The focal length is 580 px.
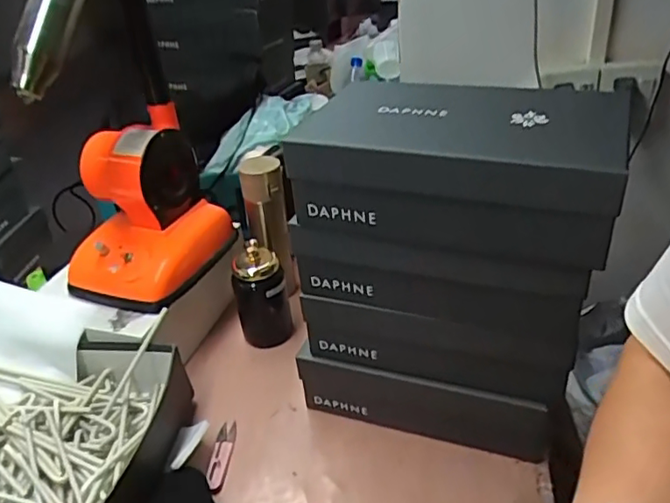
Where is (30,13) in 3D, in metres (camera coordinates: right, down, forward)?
(-0.336, -0.262, 0.641)

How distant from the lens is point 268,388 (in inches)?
31.71

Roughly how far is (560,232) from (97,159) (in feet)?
2.066

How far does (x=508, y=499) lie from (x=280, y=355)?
368 millimetres

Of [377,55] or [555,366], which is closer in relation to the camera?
[555,366]

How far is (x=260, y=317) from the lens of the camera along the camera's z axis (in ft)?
3.117

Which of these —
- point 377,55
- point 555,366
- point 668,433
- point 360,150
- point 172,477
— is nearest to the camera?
point 668,433

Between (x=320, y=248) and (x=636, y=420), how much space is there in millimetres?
336

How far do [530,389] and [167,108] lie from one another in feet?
1.966

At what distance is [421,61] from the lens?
30.20 inches

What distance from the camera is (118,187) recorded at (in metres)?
0.810

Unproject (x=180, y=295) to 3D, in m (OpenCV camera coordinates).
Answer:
(-0.218, 0.063, 0.824)

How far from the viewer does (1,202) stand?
1006 mm

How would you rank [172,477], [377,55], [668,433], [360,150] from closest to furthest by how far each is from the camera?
[668,433]
[360,150]
[172,477]
[377,55]

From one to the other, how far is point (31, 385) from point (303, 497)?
38.6cm

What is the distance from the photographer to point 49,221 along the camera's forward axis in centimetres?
115.6

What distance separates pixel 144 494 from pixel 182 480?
0.165 ft

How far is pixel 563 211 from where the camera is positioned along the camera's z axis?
474 mm

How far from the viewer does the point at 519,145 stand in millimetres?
526

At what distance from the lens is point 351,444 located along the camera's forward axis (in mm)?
723

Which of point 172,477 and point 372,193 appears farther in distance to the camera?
point 172,477

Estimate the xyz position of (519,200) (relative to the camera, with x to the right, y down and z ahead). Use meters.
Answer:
(0.155, -0.043, 0.487)

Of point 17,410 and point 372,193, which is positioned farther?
point 17,410
